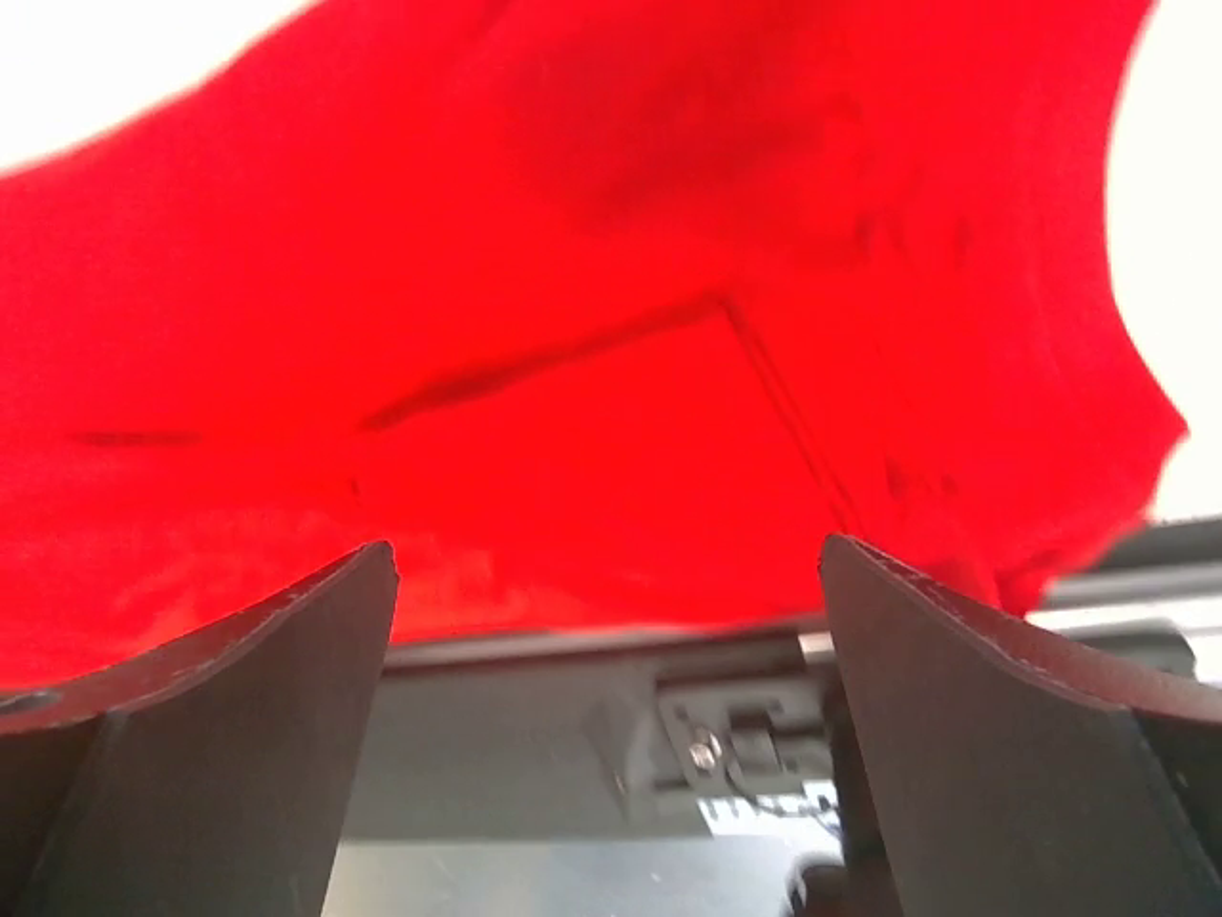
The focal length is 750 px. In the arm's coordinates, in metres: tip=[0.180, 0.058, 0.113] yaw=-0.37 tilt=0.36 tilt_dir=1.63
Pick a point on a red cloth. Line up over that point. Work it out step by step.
Red cloth: at (600, 304)
Where the gripper would land: (661, 346)
Gap right in the picture ~ -0.019 m
Gap up in the picture ~ 0.013 m
Picture right, in the arm's axes = (cos(yaw), sin(yaw)) = (cos(-0.37), sin(-0.37)) = (0.932, -0.362)
Picture up, in the arm's axes = (-sin(yaw), cos(yaw)) = (0.362, 0.932)
Move = gap right * picture right + gap up * picture up = -0.019 * (0.932, -0.362) + 0.013 * (0.362, 0.932) = (-0.013, 0.019) m
Target = tip + move = (0.180, 0.058) + (-0.013, 0.019) = (0.167, 0.077) m
Distance to move = sqrt((-0.013)**2 + 0.019**2) = 0.023 m
Lined up to begin with (within 0.02 m)? 0.023 >= 0.02, so no
